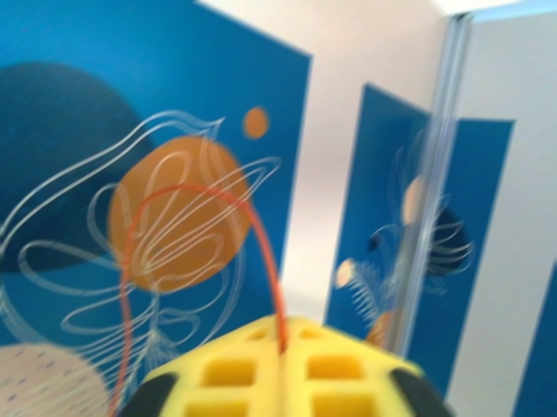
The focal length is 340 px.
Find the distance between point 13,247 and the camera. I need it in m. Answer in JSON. {"value_m": 0.250}
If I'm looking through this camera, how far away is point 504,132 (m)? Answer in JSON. {"value_m": 0.632}
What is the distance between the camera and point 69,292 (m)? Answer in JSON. {"value_m": 0.284}
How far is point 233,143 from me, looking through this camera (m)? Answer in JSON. {"value_m": 0.370}
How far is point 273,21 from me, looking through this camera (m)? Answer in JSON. {"value_m": 0.374}
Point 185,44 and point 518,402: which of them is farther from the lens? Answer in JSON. {"value": "point 518,402"}
